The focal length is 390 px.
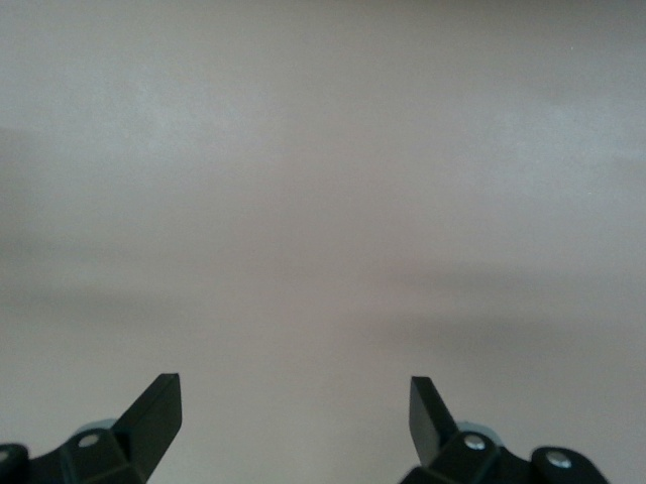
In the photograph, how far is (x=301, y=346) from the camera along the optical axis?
1.866 ft

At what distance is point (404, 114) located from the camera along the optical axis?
1.687 feet

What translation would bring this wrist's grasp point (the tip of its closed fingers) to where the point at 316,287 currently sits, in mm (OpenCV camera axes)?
(-2, 3, 390)

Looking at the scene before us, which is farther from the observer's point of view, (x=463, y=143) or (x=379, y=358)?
(x=379, y=358)

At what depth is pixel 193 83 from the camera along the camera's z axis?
50.8 cm

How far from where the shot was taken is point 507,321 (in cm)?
56.2

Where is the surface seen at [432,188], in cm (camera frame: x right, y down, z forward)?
(14.5, -7.6, 53.1)

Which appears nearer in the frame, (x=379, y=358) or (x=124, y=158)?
(x=124, y=158)

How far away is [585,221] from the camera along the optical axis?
538 millimetres

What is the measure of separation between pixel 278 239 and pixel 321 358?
0.187m

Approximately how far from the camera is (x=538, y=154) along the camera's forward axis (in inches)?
20.58

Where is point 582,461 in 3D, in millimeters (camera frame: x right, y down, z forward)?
(63, 53, 95)

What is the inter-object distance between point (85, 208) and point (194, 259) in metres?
0.165

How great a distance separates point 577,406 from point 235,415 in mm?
517

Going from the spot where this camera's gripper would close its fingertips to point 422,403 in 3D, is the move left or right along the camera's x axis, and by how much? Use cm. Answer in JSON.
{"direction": "right", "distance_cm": 4.3}

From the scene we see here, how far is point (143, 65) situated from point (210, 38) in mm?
94

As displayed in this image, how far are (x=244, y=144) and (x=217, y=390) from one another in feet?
1.184

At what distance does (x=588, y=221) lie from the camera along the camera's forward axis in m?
0.538

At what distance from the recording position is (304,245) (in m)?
0.544

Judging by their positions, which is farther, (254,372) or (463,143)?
(254,372)

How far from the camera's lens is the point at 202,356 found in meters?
0.571

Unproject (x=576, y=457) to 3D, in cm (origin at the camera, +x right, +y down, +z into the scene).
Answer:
(6.2, 5.3, 9.5)

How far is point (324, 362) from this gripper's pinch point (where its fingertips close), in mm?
425

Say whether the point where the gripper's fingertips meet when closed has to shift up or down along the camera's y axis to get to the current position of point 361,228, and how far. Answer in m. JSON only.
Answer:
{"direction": "up", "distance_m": 0.081}

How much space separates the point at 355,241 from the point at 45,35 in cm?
48.3
